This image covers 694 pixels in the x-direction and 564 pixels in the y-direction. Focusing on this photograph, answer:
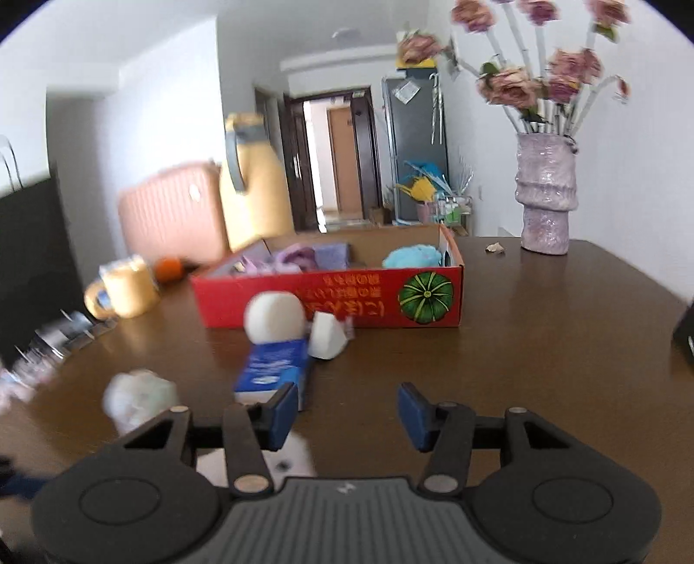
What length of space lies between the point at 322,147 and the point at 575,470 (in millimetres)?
5300

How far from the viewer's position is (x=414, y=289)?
332 millimetres

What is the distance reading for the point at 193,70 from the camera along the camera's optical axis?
218.0 cm

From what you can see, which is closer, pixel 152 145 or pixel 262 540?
pixel 262 540

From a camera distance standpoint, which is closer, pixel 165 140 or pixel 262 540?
pixel 262 540

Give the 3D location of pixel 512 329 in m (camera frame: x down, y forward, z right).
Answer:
(0.019, 0.330, 0.185)

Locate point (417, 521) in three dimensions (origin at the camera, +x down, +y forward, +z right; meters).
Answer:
(0.039, 0.050, 0.013)

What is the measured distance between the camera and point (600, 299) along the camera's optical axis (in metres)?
0.365

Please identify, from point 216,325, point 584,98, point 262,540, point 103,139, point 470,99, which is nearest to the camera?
point 262,540

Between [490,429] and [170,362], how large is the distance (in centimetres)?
36.0

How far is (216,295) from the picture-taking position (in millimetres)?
379

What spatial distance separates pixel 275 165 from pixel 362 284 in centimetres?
38.9

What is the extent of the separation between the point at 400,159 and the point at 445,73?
3.270 feet

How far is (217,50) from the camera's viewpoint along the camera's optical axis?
2101mm

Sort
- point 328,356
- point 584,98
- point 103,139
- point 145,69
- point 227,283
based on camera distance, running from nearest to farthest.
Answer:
point 328,356 < point 227,283 < point 584,98 < point 145,69 < point 103,139

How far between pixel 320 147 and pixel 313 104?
0.742 metres

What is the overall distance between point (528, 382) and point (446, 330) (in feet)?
0.377

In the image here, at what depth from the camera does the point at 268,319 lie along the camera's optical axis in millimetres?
309

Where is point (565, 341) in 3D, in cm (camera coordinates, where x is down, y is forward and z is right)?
(3.2, 29.2, 23.6)

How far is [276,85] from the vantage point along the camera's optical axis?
3562 mm

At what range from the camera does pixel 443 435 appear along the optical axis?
0.265 ft

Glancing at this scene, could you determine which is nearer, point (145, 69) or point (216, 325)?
point (216, 325)

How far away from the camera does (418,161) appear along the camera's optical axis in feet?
9.312
